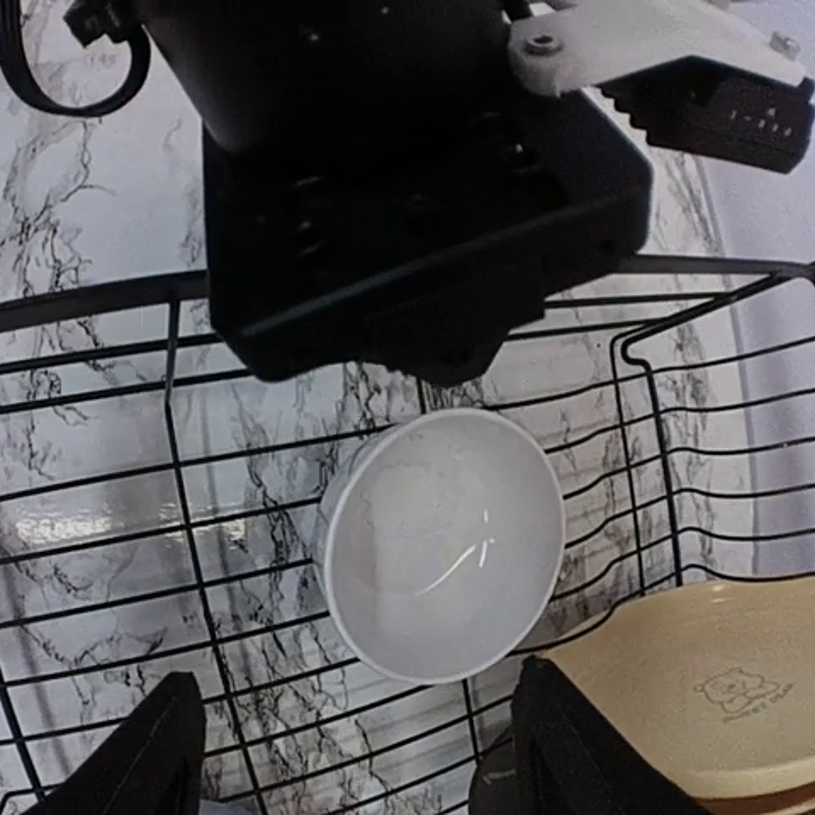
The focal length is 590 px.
fingers to the white bowl at (440, 518) forward along the approach axis - 15 cm
sideways offset of the white bowl at (440, 518) from fingertips - 4 cm right
